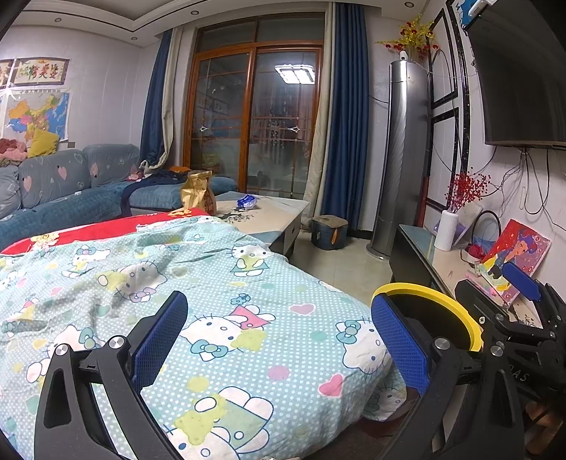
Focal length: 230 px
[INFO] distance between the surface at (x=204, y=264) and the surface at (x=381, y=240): 1.78m
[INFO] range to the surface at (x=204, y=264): 0.40m
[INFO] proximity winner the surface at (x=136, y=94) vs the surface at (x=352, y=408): the surface at (x=352, y=408)
